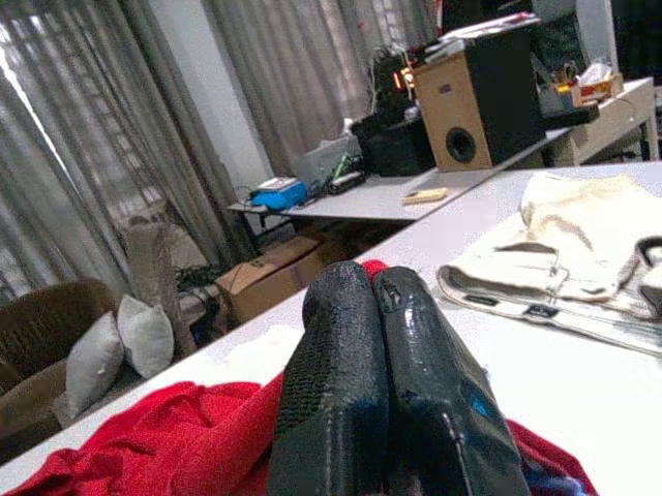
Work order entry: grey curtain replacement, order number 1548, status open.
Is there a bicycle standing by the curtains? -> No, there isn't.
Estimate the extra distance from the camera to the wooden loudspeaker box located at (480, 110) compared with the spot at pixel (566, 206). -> 16.7 in.
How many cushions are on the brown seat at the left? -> Two cushions.
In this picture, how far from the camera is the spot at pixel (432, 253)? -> 32.0 in.
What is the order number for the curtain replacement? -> 1548
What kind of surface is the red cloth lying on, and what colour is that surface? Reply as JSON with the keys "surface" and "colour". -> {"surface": "table", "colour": "white"}
